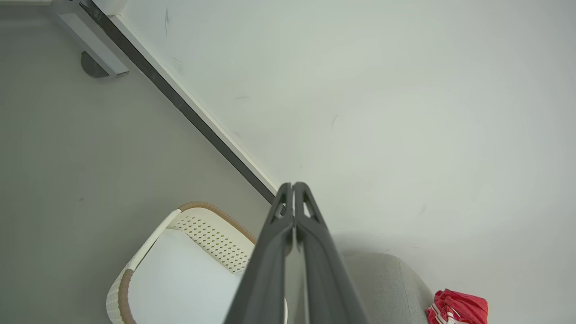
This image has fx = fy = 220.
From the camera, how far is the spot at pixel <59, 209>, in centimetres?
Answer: The distance from the camera to the spot at pixel <59, 209> is 36.9 cm.
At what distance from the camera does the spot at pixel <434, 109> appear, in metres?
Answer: From where the picture was taken, the spot at pixel <434, 109> is about 0.548 m away.
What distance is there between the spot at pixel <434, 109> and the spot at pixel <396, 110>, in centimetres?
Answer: The spot at pixel <396, 110> lies at a distance from the spot at pixel <434, 109> of about 9.1 cm.
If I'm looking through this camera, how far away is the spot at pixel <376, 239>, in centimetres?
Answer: The distance between the lens and the spot at pixel <376, 239> is 83.8 cm.
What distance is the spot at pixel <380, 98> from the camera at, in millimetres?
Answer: The distance from the camera to the spot at pixel <380, 98> is 561 mm.
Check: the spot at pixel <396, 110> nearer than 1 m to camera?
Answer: yes
